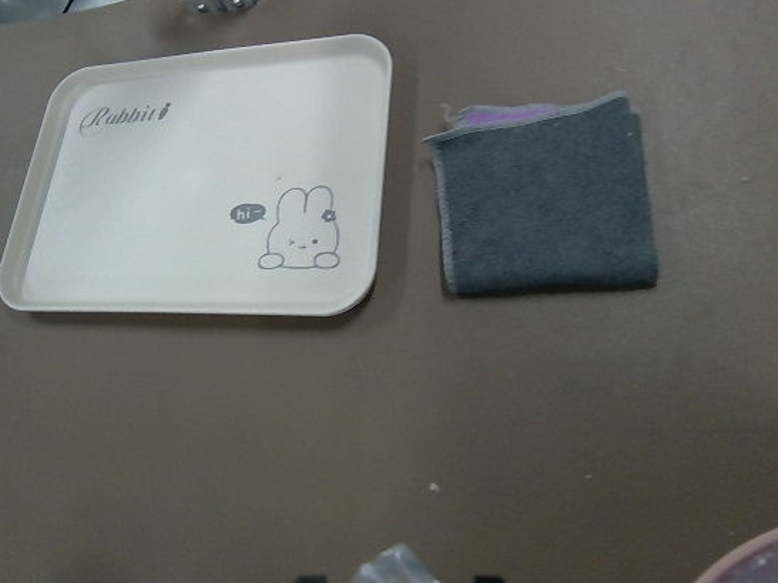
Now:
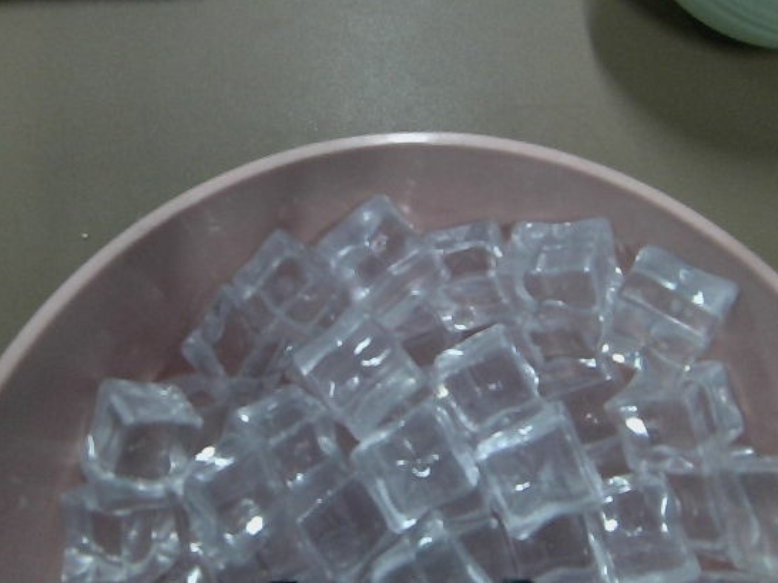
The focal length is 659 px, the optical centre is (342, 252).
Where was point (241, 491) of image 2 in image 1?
out of view
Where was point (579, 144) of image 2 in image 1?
out of view
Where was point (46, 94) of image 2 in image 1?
[547, 369]
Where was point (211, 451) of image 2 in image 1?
out of view
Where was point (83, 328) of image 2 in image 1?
out of view
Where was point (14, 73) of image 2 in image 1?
[524, 352]
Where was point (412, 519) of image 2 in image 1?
out of view
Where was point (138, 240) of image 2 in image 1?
[723, 573]
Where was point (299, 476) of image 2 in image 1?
out of view
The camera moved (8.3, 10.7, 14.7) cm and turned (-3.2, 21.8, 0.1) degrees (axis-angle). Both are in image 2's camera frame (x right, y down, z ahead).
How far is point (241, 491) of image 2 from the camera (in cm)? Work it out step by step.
Match in image 1: out of view, so can't triangulate
Depth by eye: about 16.0 cm
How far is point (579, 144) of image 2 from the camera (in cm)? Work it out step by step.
Match in image 1: out of view, so can't triangulate
Depth by eye: about 26.3 cm
